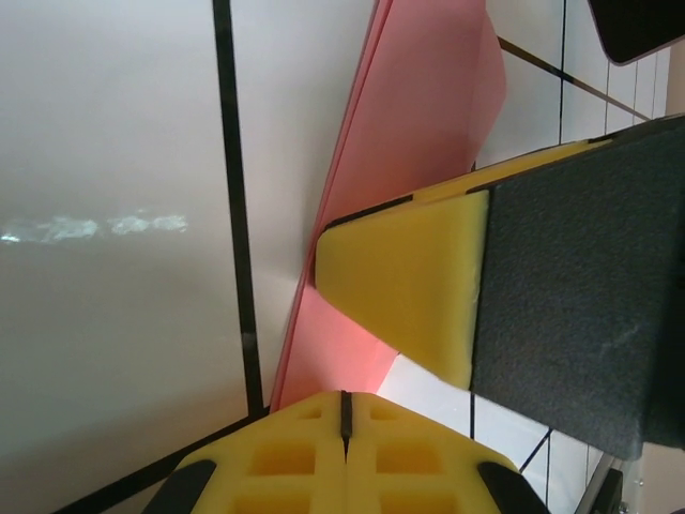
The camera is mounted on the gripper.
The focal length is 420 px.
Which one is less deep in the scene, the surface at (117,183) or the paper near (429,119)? surface at (117,183)
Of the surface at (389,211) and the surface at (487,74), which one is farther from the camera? surface at (487,74)
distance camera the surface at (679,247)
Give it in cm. 6.6
